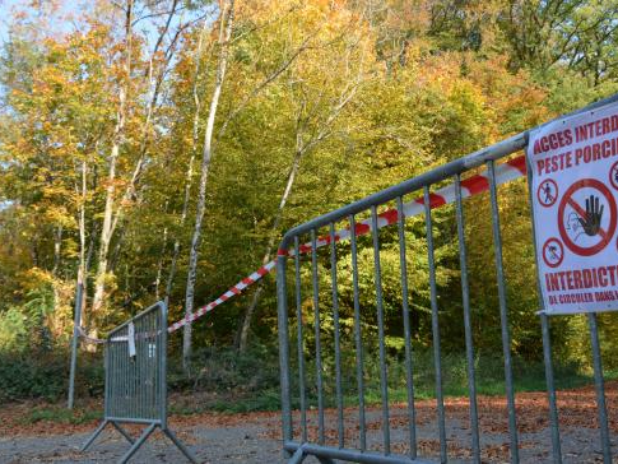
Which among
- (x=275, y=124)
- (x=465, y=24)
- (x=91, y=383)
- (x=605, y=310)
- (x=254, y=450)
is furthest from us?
(x=465, y=24)

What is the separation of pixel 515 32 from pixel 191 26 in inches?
860

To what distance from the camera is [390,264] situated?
1843 cm

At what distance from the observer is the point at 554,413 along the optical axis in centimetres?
259

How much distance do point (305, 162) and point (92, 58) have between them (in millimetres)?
6343

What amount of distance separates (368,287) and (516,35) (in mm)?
21211

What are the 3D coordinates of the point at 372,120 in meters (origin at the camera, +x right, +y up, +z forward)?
(2.05, 3.58, 22.09)

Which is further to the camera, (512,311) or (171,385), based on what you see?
(512,311)

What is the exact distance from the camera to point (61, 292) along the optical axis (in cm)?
1828

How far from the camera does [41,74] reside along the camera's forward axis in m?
17.0

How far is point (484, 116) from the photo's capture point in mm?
26299

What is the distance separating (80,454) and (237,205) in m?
12.1

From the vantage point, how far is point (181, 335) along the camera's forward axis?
20.9 m

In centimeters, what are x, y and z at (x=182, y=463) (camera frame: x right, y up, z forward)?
(-128, -234, 701)

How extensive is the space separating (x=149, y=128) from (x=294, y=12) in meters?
4.84

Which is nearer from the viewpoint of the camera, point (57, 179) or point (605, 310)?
point (605, 310)

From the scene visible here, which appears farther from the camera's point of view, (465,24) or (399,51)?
(465,24)

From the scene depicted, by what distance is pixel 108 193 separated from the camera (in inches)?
690

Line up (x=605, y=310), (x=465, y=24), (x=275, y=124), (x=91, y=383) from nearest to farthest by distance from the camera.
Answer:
1. (x=605, y=310)
2. (x=91, y=383)
3. (x=275, y=124)
4. (x=465, y=24)

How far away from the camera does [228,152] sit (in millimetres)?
19161

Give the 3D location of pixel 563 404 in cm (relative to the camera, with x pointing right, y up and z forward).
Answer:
(421, -285, 1130)

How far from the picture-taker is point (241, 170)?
1920 cm

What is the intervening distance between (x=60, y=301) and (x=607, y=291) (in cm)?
1766
